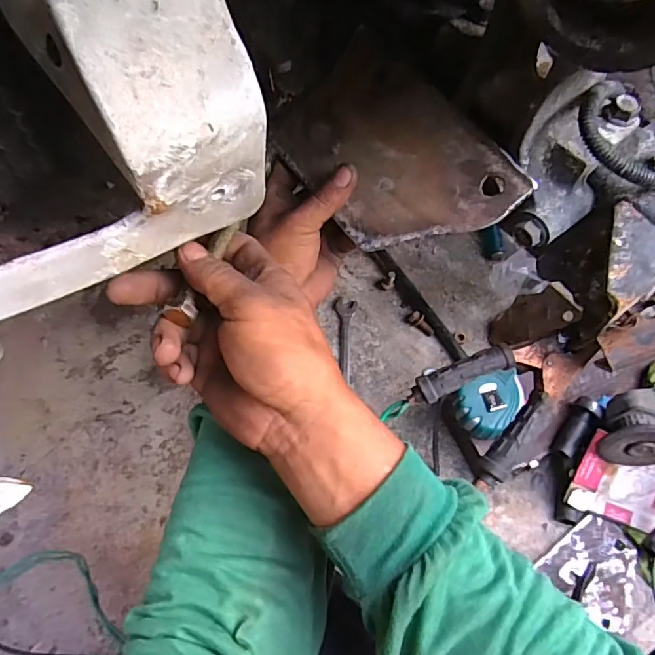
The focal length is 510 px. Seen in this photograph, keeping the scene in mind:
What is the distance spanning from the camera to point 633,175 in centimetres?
32.6

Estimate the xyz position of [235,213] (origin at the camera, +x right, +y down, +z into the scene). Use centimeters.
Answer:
(-4.6, -5.7, 25.7)

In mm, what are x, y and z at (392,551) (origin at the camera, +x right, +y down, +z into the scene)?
(32, 110, 253)

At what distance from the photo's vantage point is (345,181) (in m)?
0.379

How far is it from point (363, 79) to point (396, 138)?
0.062 m

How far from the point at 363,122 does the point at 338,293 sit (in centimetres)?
44.8

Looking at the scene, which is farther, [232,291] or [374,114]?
[374,114]

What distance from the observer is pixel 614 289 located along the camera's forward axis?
31.9 cm

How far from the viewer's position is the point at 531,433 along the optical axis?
14.09 inches

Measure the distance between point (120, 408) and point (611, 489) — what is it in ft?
2.250

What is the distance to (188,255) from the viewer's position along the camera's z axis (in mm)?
282

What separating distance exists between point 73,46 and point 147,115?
0.031 metres

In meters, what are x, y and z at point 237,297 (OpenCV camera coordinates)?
(-0.046, -0.015, 0.265)

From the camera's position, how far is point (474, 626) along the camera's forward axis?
243 millimetres

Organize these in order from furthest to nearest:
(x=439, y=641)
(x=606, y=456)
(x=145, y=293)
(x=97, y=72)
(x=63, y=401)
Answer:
(x=63, y=401), (x=606, y=456), (x=145, y=293), (x=439, y=641), (x=97, y=72)

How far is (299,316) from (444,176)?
6.60 inches

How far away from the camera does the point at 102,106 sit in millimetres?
185

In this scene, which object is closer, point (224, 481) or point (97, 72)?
point (97, 72)

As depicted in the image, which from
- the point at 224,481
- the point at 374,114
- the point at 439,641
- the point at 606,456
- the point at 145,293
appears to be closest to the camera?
the point at 439,641

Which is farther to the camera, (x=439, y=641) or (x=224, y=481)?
(x=224, y=481)

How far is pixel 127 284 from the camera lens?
0.923 feet

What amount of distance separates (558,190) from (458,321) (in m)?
0.476

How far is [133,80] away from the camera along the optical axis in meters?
0.188
